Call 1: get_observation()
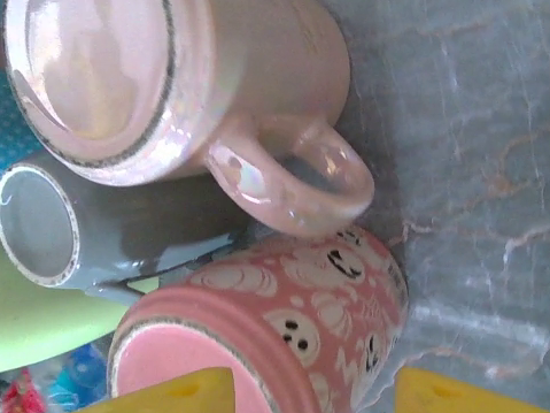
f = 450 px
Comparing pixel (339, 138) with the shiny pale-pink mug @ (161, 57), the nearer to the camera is the shiny pale-pink mug @ (161, 57).
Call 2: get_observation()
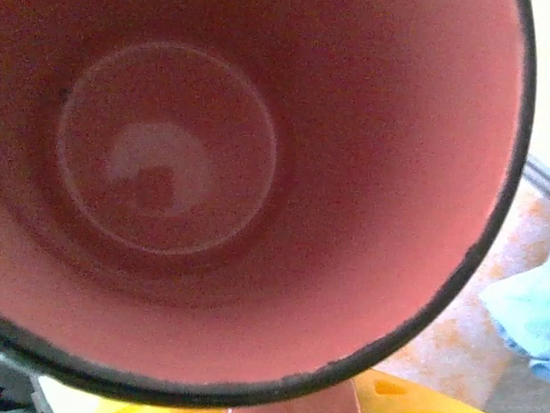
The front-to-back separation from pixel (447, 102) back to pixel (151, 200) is 0.07 metres.
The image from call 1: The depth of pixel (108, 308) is 0.28 metres.
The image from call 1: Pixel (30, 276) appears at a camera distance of 0.20 metres.
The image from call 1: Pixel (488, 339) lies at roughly 0.21 metres from the camera.
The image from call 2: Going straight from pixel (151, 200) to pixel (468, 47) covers 0.10 metres.
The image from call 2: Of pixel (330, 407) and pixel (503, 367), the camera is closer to pixel (330, 407).
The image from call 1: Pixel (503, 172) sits 0.19 metres from the camera.
